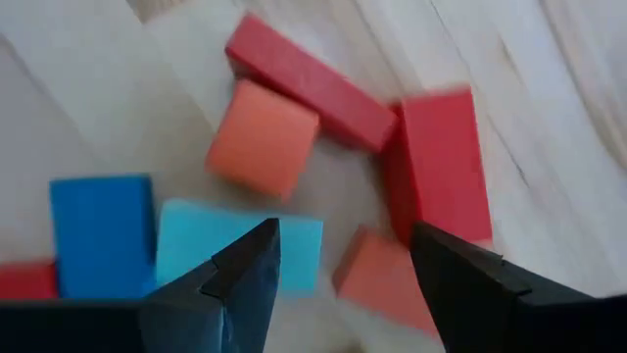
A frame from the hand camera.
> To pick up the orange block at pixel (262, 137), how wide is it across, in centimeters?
Approximately 2.9 centimeters.
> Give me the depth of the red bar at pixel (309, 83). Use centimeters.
Around 10.4 centimeters.
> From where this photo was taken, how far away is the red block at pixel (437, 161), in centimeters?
11.4 centimeters from the camera.
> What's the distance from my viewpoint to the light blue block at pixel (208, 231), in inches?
Maybe 4.7 inches.
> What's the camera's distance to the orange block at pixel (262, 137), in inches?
It's about 4.1 inches away.
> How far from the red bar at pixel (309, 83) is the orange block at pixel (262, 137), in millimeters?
Around 23 millimeters.
